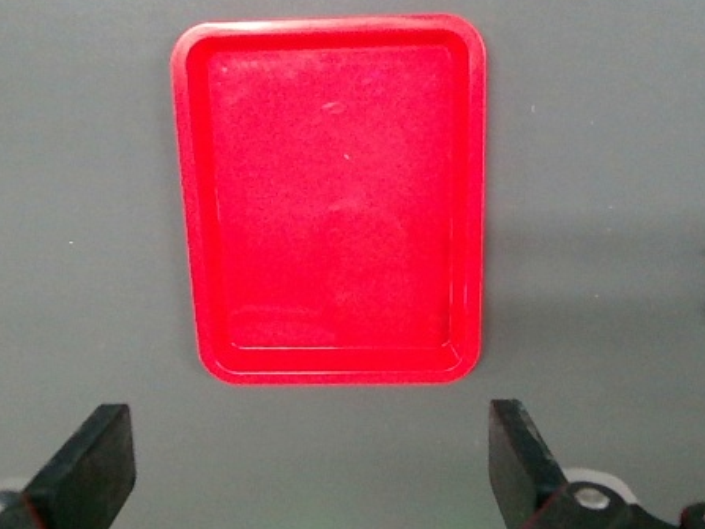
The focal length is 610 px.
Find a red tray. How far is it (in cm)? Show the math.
Position in the image: (331, 133)
Edge pixels: (328, 19), (328, 382)
Span in pixels = 382 - 19 = 363 px
Actual span ~ 33.1 cm
Distance from the camera = focal length * actual span / span in pixels = 610 * 33.1 / 363 = 55.6 cm
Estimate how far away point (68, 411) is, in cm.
63.3
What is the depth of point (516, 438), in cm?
12.8
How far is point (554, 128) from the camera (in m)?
0.543
